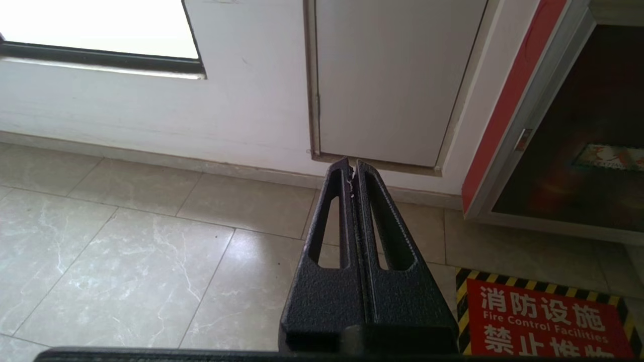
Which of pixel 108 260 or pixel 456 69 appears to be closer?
pixel 456 69

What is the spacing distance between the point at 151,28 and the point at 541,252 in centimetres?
176.5

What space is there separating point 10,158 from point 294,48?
1.709m

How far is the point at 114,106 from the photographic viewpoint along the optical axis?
4.748ft

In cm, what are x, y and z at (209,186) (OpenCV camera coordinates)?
(-54.2, 0.2, 156.2)

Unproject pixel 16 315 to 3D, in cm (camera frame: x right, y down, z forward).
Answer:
(-111.8, 47.8, 117.9)

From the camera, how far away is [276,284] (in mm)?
1242

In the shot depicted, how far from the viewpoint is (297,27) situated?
3.439 feet

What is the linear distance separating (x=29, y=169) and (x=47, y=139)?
17.7 cm

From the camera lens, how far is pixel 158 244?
4.458 feet

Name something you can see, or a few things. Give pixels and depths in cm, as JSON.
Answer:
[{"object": "red floor sign", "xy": [543, 322], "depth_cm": 112.7}]

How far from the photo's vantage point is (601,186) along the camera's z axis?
101.7 centimetres

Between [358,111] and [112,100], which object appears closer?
[358,111]

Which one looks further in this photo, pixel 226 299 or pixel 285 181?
pixel 285 181

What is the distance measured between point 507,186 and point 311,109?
0.754m

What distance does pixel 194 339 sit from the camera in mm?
1113

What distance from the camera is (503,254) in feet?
4.273

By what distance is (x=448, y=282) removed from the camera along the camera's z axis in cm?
123.9
